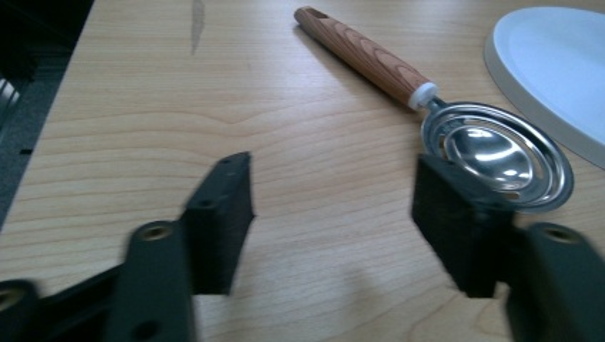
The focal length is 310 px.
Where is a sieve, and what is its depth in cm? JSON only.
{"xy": [477, 136], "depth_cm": 16.2}
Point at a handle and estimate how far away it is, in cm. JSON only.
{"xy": [391, 74], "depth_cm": 17.8}
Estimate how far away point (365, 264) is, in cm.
12.5
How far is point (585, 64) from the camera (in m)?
0.222
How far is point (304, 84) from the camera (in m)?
0.191
